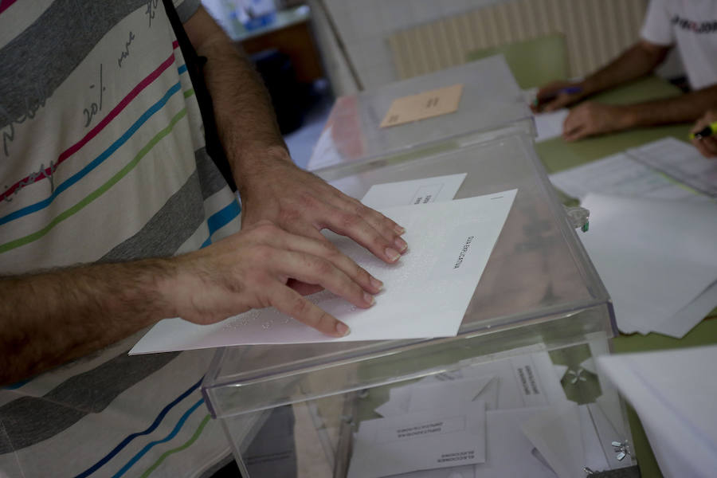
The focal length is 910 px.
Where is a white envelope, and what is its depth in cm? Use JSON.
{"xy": [397, 304], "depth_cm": 72.2}
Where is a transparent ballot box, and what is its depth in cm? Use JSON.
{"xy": [430, 133], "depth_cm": 119.2}
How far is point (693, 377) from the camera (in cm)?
68.0
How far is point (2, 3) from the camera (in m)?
0.78
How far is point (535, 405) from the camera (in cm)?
83.9
